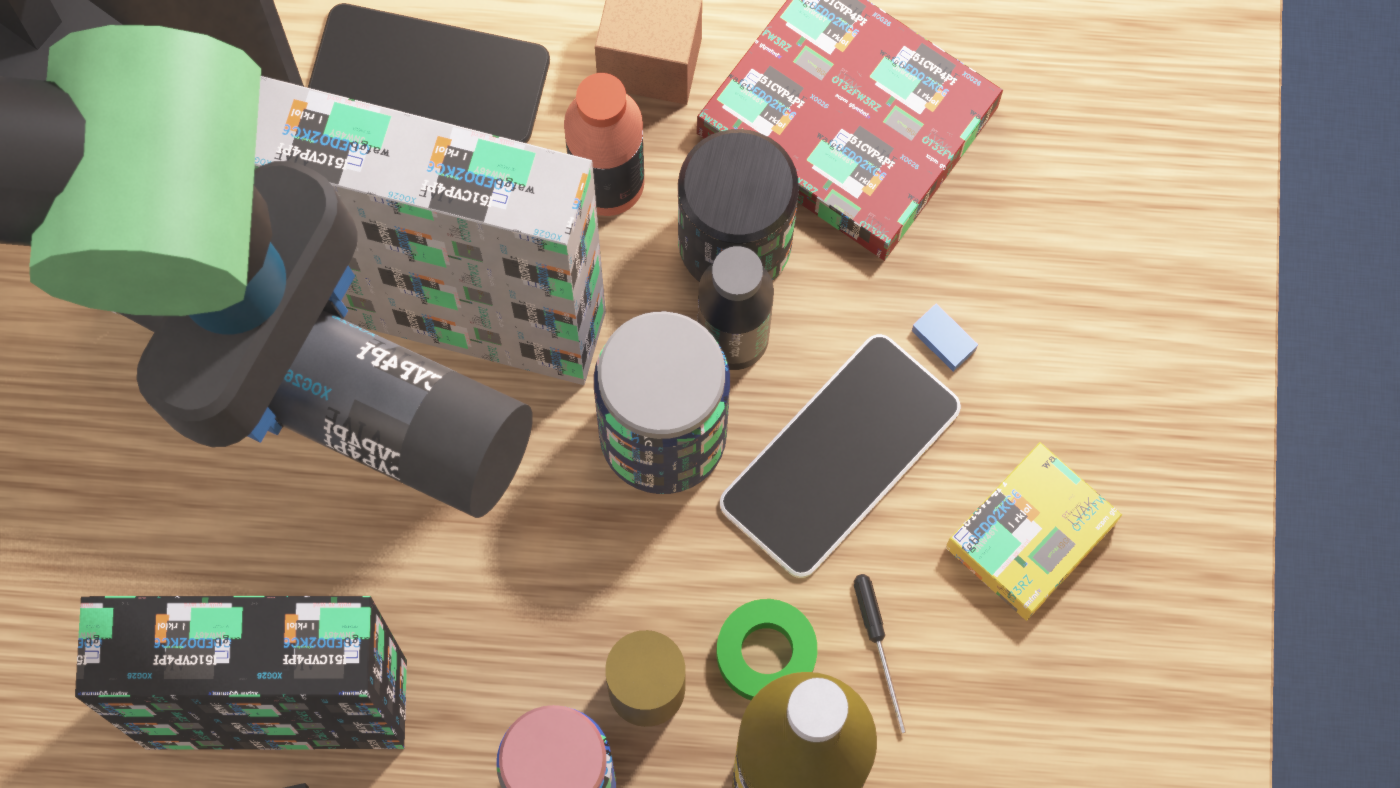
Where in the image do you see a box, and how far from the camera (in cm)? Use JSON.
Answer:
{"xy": [453, 229], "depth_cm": 147.5}

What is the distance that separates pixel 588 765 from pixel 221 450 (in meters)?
0.352

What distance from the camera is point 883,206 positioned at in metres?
1.716

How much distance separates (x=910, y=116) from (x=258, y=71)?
0.706 m

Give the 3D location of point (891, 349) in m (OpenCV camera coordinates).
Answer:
(0.122, -0.028, 1.716)

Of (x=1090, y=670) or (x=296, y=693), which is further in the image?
(x=1090, y=670)

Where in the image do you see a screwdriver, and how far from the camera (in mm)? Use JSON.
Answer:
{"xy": [876, 632], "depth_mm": 1663}

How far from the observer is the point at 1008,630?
1.675 m

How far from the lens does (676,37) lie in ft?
5.597

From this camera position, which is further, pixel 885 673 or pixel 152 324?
pixel 885 673

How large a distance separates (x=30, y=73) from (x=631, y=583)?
0.520 meters

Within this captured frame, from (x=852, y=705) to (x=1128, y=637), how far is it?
29.0 centimetres

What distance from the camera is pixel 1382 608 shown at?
92.40 inches

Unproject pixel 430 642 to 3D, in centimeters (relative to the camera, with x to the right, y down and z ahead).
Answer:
(-16.8, 15.4, 167.1)

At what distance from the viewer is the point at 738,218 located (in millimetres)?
1631

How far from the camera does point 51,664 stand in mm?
1666

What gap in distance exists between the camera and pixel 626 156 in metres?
1.656

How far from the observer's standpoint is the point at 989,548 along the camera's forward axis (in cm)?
166.1

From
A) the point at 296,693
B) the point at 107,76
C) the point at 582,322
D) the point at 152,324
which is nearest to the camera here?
the point at 107,76
